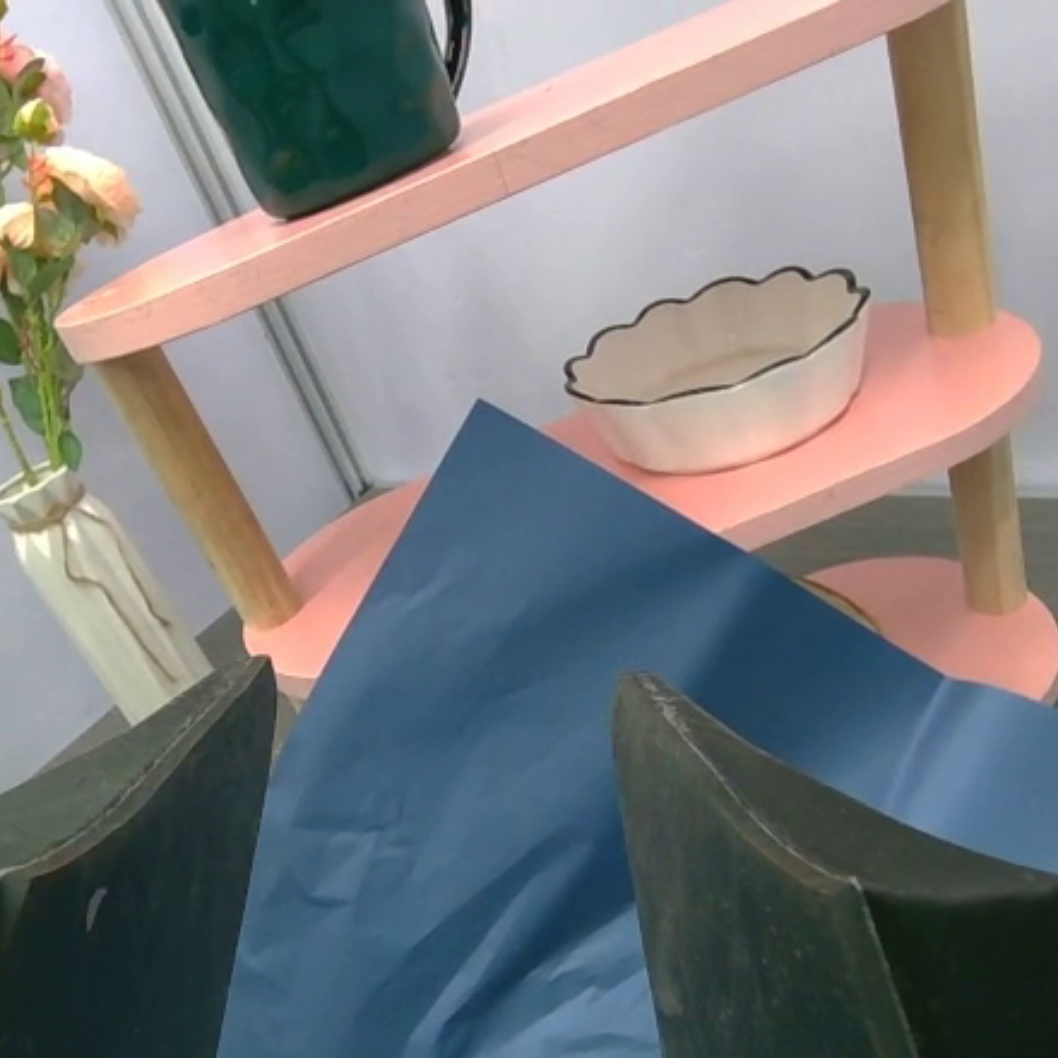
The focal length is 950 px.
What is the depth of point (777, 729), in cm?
41.8
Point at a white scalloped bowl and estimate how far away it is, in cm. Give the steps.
Position in the image: (674, 397)
Opposite edges: (594, 420), (867, 325)
Apparent size = sqrt((867 - 594)**2 + (420 - 325)**2) = 289 px
Physical size ~ 11.9 cm
Depth = focal length * physical size / apparent size = 950 * 11.9 / 289 = 39.1 cm
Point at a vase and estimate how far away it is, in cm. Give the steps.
Position in the image: (75, 551)
Opposite edges: (54, 615), (139, 556)
Apparent size = sqrt((139 - 54)**2 + (615 - 556)**2) = 103 px
Physical size ~ 7.7 cm
Depth = focal length * physical size / apparent size = 950 * 7.7 / 103 = 71.0 cm
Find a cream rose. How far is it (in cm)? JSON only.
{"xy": [85, 174], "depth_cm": 63.8}
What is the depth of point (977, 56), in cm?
53.9
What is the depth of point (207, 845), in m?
0.111
